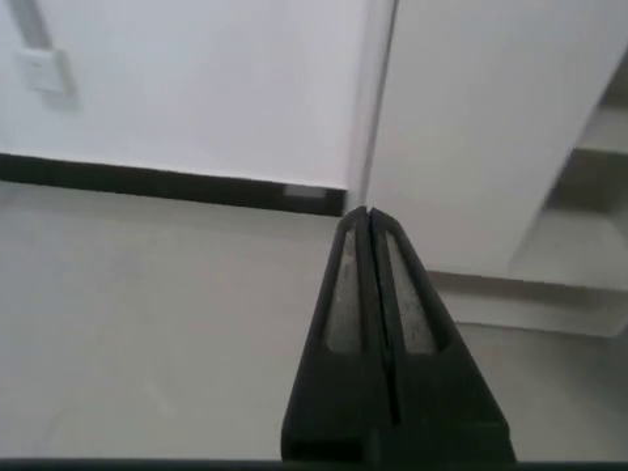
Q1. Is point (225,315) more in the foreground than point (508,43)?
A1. no

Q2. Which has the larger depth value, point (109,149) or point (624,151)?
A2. Point (109,149).

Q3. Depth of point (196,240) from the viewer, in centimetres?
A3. Looks like 95.5 cm.

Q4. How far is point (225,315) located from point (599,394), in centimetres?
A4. roughly 71.8 cm

